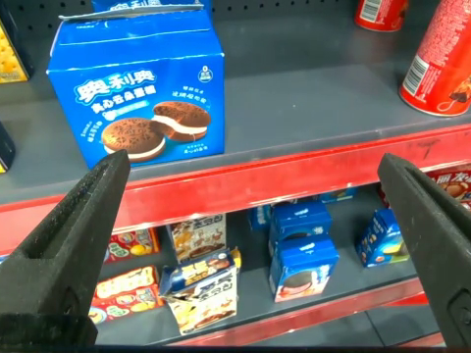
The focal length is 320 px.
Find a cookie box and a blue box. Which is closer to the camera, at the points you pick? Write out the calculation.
Cookie box: pixel (305, 256), depth ≈ 52.3 cm
Blue box: pixel (135, 70), depth ≈ 20.4 cm
Compare the depths: 20.4 < 52.3
Closer: blue box
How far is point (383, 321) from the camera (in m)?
0.85
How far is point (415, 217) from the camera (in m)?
0.10
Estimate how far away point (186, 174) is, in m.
0.26
